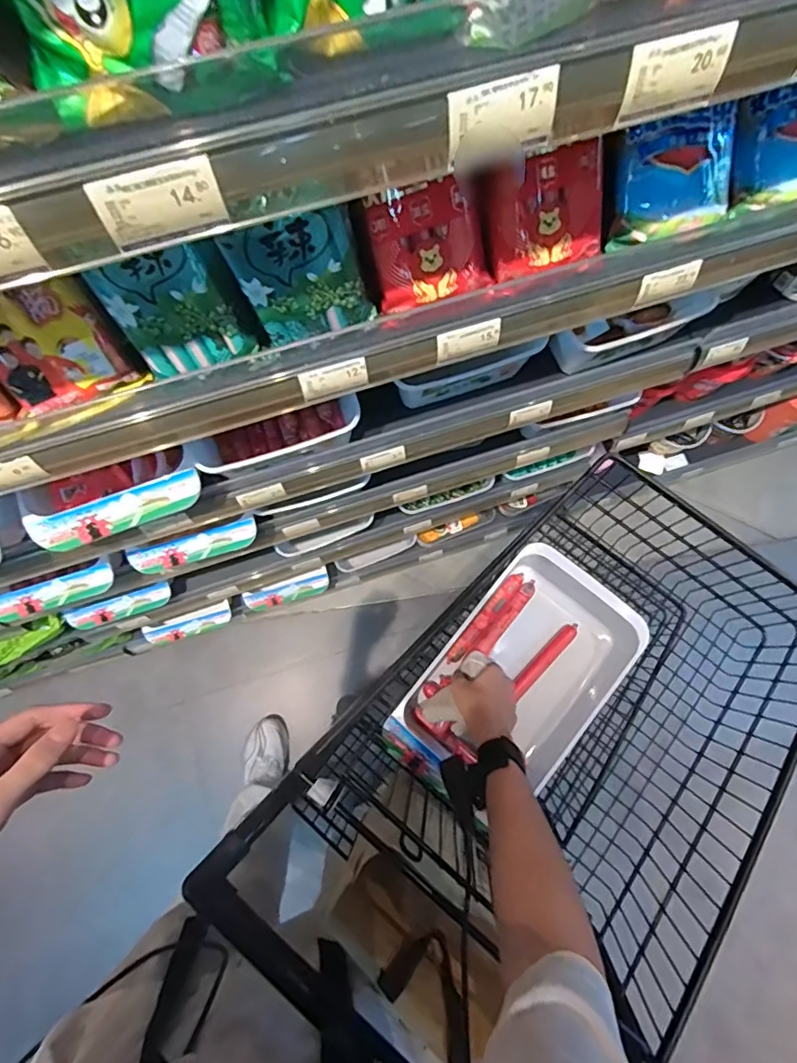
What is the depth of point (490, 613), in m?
0.776
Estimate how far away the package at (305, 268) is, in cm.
41.6
